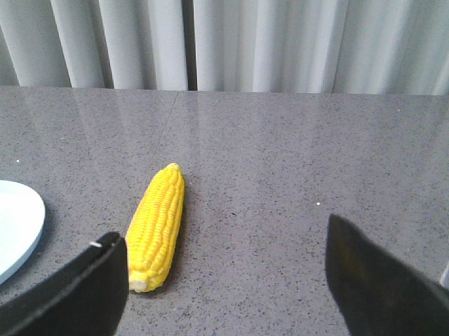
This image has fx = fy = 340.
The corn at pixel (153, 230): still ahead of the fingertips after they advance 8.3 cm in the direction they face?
Yes
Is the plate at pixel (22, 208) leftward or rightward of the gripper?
Left
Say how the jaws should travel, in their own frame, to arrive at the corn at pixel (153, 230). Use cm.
Left 7.0 cm, down 10.8 cm, forward 18.6 cm
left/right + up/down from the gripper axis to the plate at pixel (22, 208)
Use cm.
Left 23.9 cm, down 12.6 cm
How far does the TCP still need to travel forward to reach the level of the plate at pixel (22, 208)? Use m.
0.264 m
